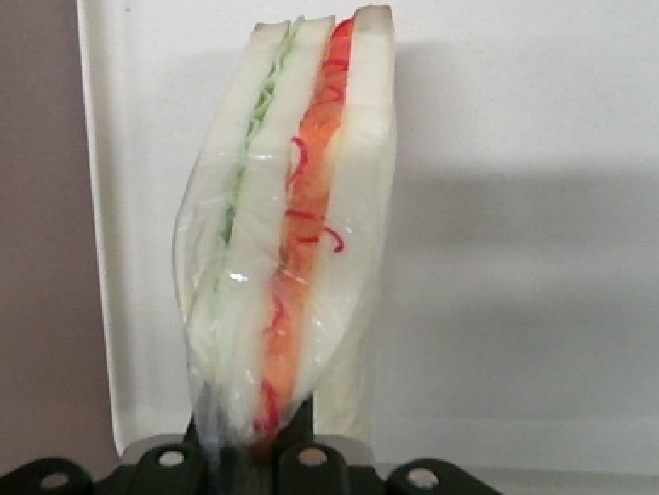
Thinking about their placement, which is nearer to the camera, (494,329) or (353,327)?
(353,327)

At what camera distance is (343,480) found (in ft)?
0.378

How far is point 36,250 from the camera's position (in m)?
0.288

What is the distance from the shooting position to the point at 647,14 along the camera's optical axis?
240 mm

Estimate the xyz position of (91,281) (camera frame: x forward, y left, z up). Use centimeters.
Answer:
(29.0, 10.5, -1.5)

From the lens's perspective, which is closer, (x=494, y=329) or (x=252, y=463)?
(x=252, y=463)

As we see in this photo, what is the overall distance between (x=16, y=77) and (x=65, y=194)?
53mm

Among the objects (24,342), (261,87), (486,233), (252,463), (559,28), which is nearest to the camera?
(252,463)

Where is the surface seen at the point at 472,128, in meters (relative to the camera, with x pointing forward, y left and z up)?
(0.256, -0.056, 0.047)

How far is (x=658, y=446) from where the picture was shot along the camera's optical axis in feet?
0.942

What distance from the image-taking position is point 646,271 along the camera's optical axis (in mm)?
267

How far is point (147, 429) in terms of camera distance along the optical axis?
30.4cm

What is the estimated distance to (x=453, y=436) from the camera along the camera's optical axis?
0.961 feet

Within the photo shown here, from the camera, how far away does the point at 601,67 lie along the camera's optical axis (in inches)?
9.72

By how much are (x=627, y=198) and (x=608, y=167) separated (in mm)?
14

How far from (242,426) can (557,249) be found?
0.570ft

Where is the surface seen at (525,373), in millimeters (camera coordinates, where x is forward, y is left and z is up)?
(283, -82, -52)

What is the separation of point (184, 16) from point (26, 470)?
19.1cm

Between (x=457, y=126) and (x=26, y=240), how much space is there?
0.626 ft

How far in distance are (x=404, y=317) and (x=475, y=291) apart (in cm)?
3.1

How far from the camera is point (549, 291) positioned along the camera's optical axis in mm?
272

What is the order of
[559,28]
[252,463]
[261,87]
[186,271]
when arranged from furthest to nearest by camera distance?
[559,28]
[261,87]
[186,271]
[252,463]

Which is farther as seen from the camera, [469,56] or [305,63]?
[469,56]
